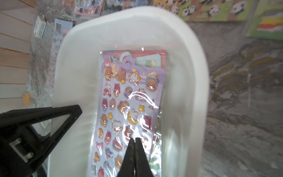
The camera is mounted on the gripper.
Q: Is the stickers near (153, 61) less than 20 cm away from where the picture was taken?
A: Yes.
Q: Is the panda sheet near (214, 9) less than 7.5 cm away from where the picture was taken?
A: No.
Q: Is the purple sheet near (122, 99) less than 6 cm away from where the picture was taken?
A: No.
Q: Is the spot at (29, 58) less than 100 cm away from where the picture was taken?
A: Yes.
